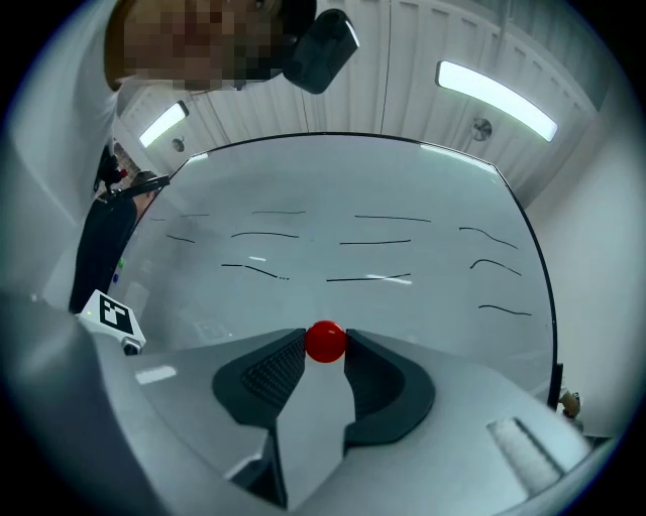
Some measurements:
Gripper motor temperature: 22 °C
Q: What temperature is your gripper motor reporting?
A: My gripper motor is reporting 22 °C.
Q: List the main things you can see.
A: Whiteboard, dark lines, red round object, gripper jaws, people, black-and-white marker tag, ceiling lights
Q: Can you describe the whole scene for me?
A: I'm facing a large whiteboard with several short dark lines drawn across it, and a small red round object is at the tips of my gripper. A person wearing a cap leans in at the top left, and another person in dark clothing is partly visible at the left edge. Bright light fixtures hang from a pale, ribbed ceiling.
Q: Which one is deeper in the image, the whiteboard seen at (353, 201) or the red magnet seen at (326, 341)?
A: The whiteboard, by depth.
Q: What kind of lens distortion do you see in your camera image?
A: Strong fisheye distortion with dark corners
